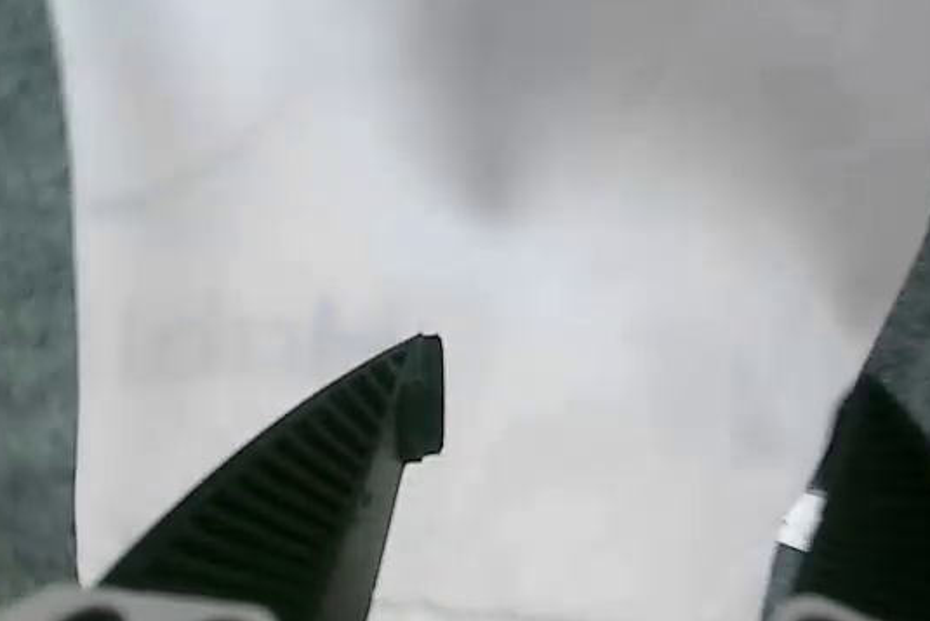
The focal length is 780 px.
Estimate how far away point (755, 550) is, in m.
0.186
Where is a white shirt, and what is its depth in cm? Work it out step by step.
Pixel: (498, 127)
Opposite edges: (73, 190), (885, 318)
Size in the image = √((885 - 73)² + (318 - 190)²) = 822 px
Real size ≈ 17.3 cm
Distance from the camera = focal length × real size / size in the image = 780 × 17.3 / 822 = 16.4 cm
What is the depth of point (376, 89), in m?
0.155
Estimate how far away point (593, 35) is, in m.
0.149
